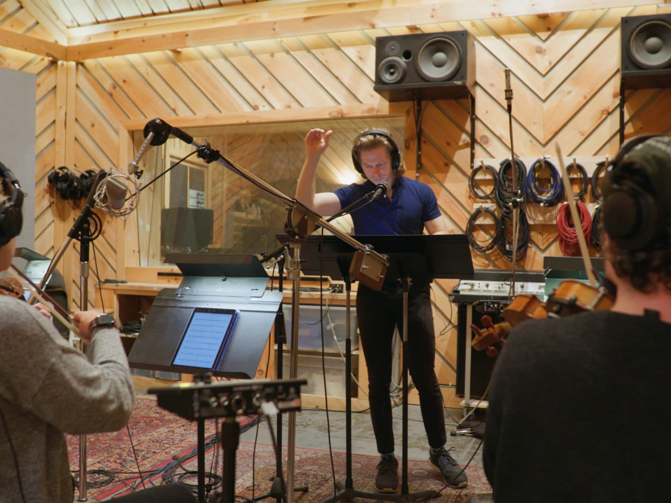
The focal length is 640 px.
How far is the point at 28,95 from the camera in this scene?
18.4 ft

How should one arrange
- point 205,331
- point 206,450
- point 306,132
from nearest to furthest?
point 205,331, point 206,450, point 306,132

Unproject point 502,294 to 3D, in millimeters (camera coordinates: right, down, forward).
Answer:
(1035, 265, 3935)

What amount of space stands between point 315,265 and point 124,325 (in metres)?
2.99

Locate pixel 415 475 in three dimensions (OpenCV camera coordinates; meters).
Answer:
(0.38, 1.05, 2.99)

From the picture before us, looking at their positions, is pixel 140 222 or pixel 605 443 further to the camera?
pixel 140 222

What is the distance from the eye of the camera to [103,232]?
5636mm

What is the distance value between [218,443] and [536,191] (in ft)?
8.63

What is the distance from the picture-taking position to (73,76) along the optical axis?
226 inches

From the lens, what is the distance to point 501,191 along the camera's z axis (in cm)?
429

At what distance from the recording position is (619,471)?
95cm

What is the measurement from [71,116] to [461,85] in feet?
11.7

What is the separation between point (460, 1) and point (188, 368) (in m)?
3.52

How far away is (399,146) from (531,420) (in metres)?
3.96

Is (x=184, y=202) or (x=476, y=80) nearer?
(x=476, y=80)

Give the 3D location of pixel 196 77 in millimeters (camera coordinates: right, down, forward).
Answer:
(-1163, -1456, 5339)

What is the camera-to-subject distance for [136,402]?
447 cm

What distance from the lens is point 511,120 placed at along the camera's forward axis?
437 cm

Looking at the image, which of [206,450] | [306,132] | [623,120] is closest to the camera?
[206,450]

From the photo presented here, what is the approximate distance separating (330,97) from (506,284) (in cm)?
199

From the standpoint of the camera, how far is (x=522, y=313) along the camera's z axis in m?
1.34

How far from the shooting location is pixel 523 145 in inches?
174
